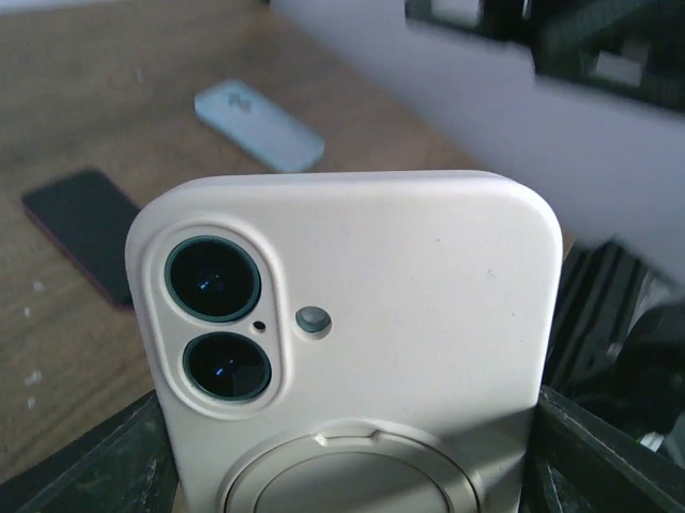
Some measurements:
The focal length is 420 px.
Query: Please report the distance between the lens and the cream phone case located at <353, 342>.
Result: 7.5 centimetres.
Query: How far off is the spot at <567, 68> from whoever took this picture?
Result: 14.9 centimetres.
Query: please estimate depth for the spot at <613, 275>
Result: 56.2 centimetres.
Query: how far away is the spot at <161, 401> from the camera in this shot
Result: 8.0 centimetres.
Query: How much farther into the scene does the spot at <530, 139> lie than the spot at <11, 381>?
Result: 33.1 centimetres.
